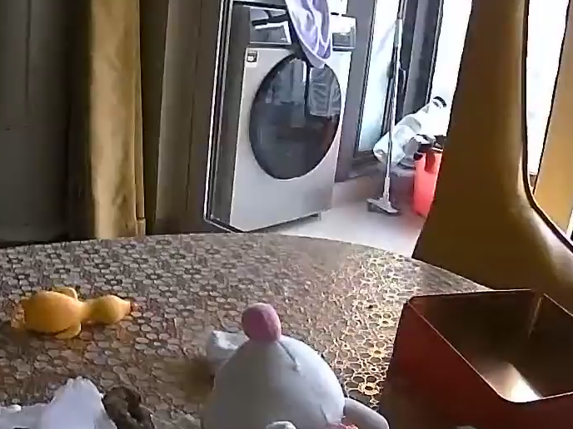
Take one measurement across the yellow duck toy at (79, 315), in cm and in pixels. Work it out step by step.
Physical size ≈ 10.0 cm
Endpoints: (15, 305), (116, 321)
Size in pixels = sqrt((116 - 15)^2 + (321 - 305)^2) = 102 px
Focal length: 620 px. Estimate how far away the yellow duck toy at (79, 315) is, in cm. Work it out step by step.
Distance = focal length * physical size / size in pixels = 620 * 10.0 / 102 = 60.8 cm
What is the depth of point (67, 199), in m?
1.898
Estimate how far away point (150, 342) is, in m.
0.581
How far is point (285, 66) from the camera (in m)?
2.027
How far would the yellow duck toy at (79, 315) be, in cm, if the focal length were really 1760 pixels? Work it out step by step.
Distance = focal length * physical size / size in pixels = 1760 * 10.0 / 102 = 172.5 cm
